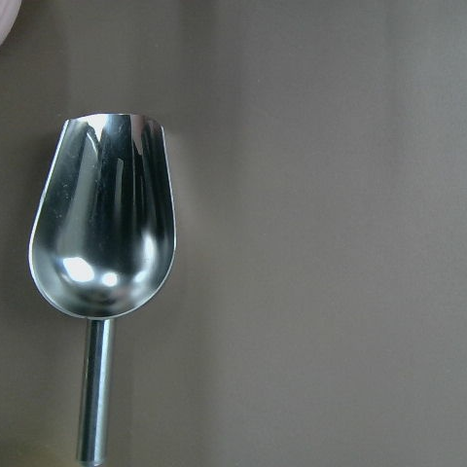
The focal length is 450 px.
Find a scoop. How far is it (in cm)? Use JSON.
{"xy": [103, 233], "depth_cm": 31.6}
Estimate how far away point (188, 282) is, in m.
0.340
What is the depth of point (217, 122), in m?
0.335
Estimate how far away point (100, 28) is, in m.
0.333
